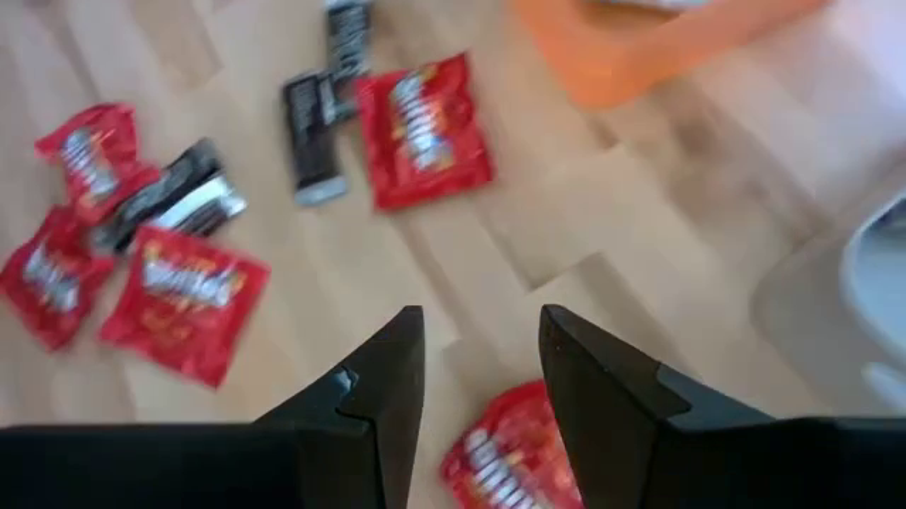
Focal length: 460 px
Q: In Hebrew reading order, which of the red pack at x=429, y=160 or the red sweet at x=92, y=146 would be read last?
A: The red sweet.
Q: Is a rightward sweep from the image centre the one that risks meeting the red sweet?
A: No.
